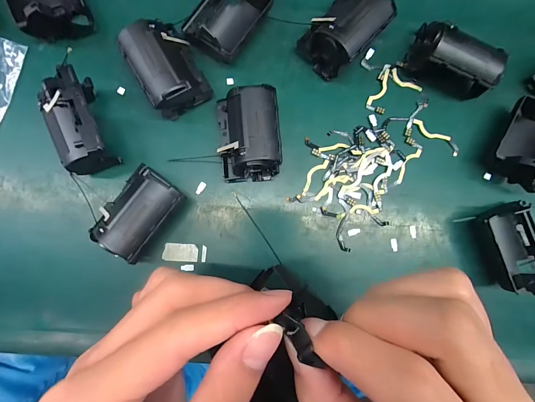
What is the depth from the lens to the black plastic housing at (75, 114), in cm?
23.1
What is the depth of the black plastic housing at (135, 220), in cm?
23.1
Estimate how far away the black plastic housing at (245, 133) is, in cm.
24.2
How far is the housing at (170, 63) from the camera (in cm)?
24.1
